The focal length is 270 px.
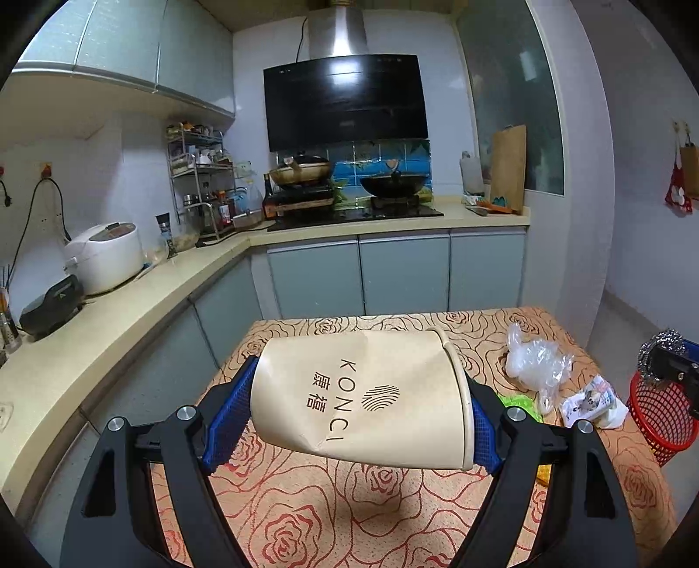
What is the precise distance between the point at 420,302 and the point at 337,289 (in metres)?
0.35

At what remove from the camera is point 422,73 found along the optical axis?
1.14 m

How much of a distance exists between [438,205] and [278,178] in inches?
31.74

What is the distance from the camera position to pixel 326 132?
1.22 metres

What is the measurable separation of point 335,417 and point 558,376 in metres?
0.33

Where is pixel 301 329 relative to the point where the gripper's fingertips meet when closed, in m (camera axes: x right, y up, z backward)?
(-0.095, -0.043, -0.403)

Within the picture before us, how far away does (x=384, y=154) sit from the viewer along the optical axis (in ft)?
4.48

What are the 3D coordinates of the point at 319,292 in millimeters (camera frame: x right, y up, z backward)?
(-120, -10, -1091)

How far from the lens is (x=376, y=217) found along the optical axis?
3.496 feet

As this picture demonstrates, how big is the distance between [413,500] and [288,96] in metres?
1.58

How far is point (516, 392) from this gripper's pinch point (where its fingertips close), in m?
0.31

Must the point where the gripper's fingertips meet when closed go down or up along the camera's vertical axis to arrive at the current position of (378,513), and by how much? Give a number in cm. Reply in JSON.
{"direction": "down", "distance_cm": 18.0}

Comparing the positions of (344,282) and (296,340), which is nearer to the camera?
(296,340)

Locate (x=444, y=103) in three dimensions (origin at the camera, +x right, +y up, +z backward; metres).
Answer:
(0.550, 1.084, -1.216)

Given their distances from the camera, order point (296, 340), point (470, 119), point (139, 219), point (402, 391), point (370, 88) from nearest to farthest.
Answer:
point (402, 391) → point (296, 340) → point (139, 219) → point (370, 88) → point (470, 119)

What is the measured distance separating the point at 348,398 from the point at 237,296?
0.90 m

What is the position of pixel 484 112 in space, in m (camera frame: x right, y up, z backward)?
(0.745, 0.979, -1.111)

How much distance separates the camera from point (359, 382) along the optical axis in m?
0.10

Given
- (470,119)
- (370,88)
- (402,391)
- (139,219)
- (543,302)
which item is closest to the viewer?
(402,391)

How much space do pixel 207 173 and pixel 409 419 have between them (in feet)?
4.80

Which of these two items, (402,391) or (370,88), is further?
(370,88)

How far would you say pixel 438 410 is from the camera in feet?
0.27

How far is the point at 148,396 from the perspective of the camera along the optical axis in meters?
0.40

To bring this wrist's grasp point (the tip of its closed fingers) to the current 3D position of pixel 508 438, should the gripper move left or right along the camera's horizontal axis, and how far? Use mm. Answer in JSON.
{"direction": "right", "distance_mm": 50}

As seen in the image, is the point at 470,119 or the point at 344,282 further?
the point at 470,119

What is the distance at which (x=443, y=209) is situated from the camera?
1.17 meters

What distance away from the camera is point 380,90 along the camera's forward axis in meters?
1.12
